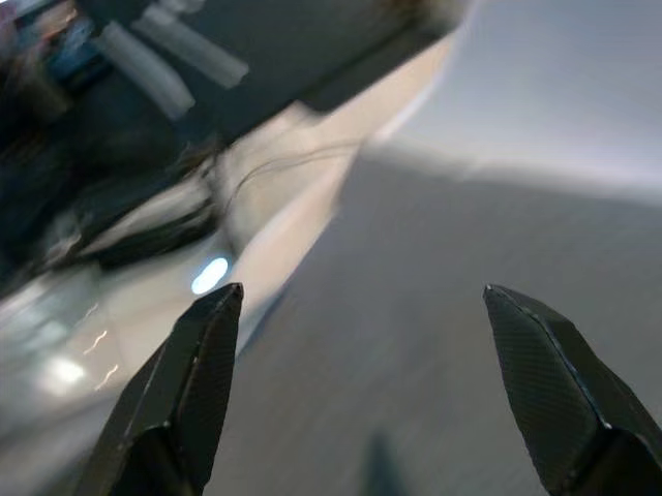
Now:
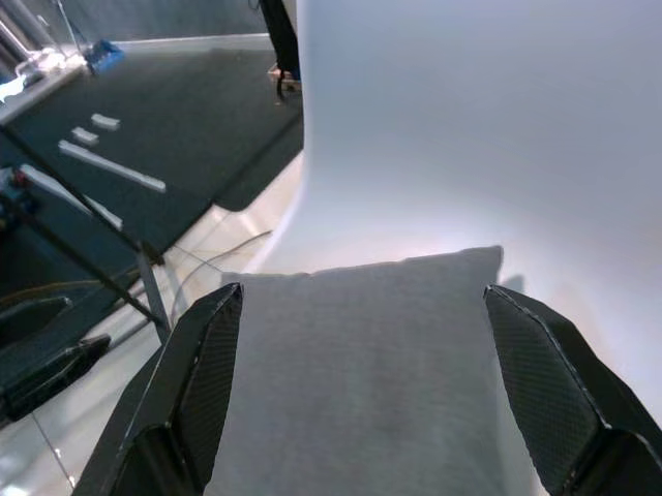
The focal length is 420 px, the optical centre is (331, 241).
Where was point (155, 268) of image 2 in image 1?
[223, 153]
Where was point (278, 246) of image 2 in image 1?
[403, 132]
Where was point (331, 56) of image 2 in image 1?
out of view
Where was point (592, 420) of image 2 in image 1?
on the gripper
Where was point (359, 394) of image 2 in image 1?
hidden
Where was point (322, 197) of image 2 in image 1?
[474, 82]
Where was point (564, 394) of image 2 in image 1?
on the gripper
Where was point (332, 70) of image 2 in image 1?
out of view
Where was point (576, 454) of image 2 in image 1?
on the gripper
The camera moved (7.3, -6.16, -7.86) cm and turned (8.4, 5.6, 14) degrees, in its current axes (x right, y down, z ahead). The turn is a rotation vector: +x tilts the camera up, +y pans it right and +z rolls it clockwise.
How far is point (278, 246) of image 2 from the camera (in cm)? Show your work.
In image 1: (403, 132)
Lens distortion: small
With the camera's turn undone = (403, 132) rotated by (-8.4, -5.6, -14) degrees = (340, 187)
Disparity in x = 340 - 278 = 62 px
Pixels from centre = 340 - 331 = 9 px
Depth = (focal length × move right - pixels from centre × move ahead) / disparity = (420 × 7.3 - 9 × (-7.86)) / 62 = (3066 - (-70.74)) / 62 = 3136.74 / 62 = 50.6 cm
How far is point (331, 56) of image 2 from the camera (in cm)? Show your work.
In image 1: out of view, so can't triangulate
Depth by eye ≈ 40.4 cm
